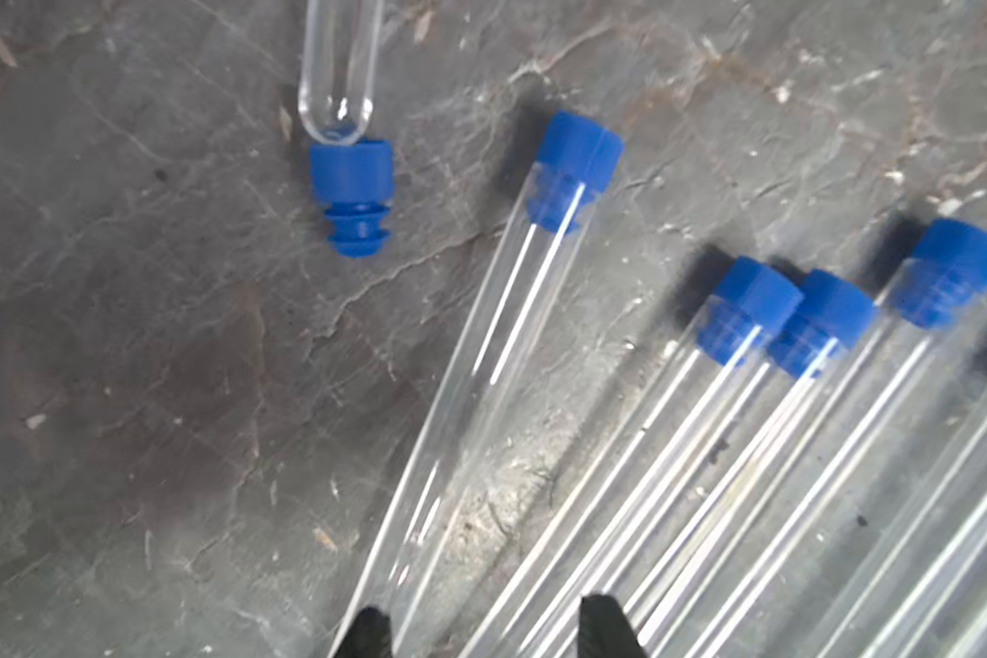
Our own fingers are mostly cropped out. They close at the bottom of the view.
Q: What's the move from fingertips to the test tube at (568, 182), per gripper axis?
a: right: 1.8 centimetres, up: 5.5 centimetres, forward: 5.2 centimetres b: right: 1.8 centimetres, down: 5.5 centimetres, forward: 5.2 centimetres
A: a
